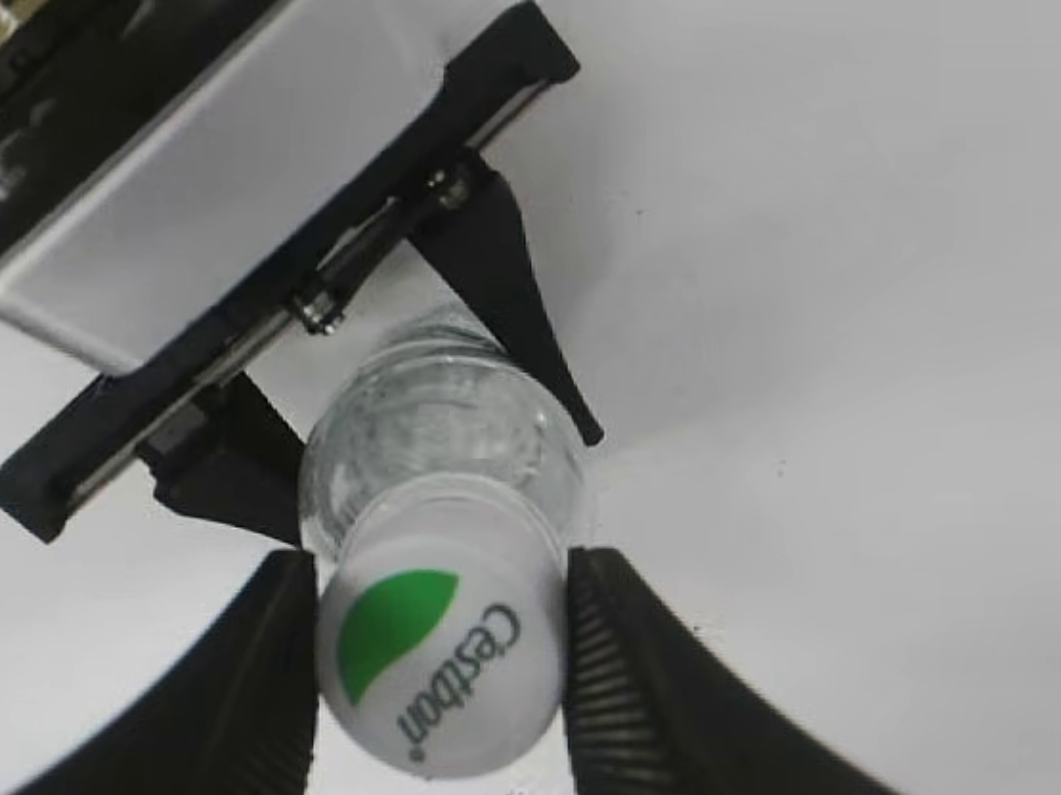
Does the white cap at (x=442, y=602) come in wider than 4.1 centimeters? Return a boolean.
false

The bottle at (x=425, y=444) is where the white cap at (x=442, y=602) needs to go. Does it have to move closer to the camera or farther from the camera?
farther

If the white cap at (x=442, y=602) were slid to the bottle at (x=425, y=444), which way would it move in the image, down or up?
up

